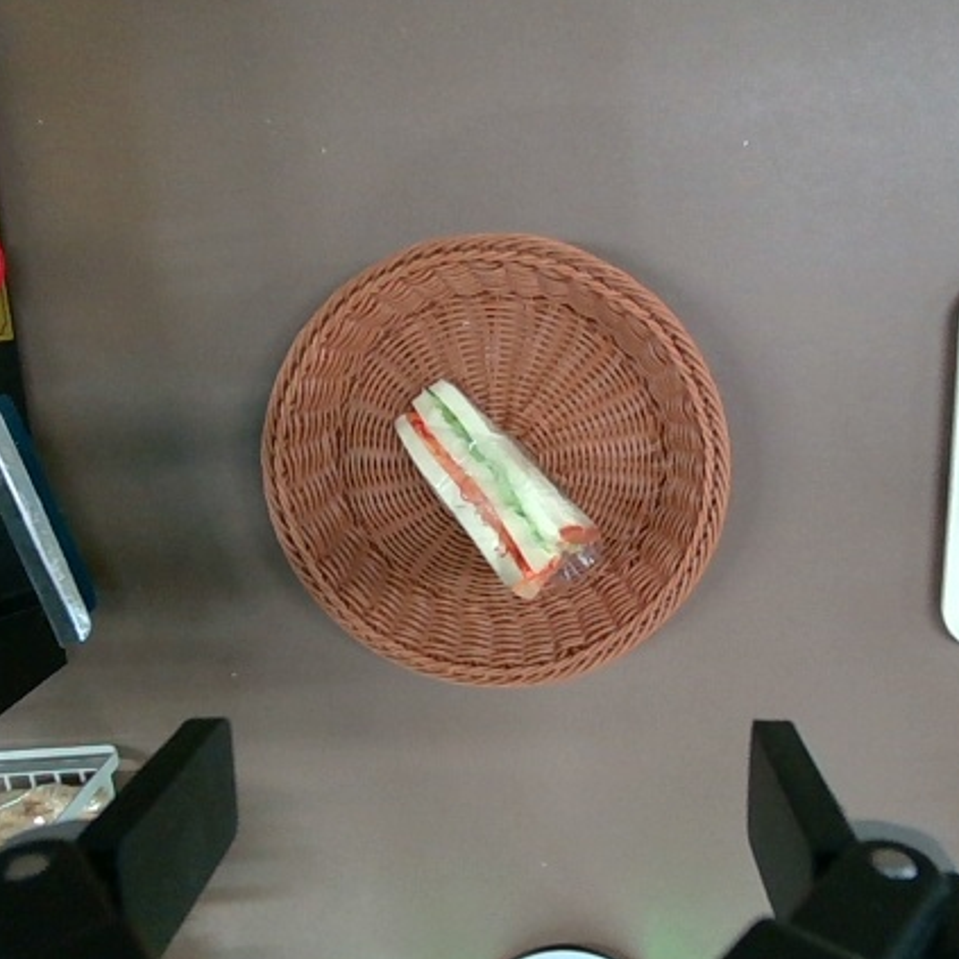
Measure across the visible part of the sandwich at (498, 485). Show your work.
Physical span ≈ 5.4 cm
Edge pixels: (460, 524), (526, 458)
Span in pixels = √((526 - 460)² + (524 - 458)²) = 93 px
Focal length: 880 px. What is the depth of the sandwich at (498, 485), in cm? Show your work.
Depth = focal length × physical span / span in pixels = 880 × 5.4 / 93 = 51.1 cm
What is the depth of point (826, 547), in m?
0.61
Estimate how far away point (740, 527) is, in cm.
61.2
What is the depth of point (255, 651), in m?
0.64
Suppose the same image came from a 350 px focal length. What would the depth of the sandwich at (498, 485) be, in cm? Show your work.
Depth = focal length × physical span / span in pixels = 350 × 5.4 / 93 = 20.3 cm
